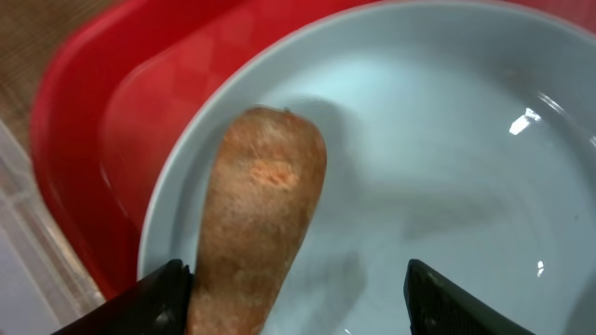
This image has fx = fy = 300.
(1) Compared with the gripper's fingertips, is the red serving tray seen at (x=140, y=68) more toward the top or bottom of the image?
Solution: The red serving tray seen at (x=140, y=68) is closer to the top edge than the gripper's fingertips.
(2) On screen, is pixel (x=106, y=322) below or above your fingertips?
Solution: Pixel (x=106, y=322) appears below the fingertips in the 2D image.
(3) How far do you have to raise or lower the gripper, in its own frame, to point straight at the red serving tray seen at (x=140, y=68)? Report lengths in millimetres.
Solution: You'd move 57mm up.
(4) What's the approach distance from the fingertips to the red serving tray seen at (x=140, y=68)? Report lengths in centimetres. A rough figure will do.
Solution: Approx. 4cm.
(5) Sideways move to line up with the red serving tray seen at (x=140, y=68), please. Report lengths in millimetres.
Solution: Probably 58mm to the left.
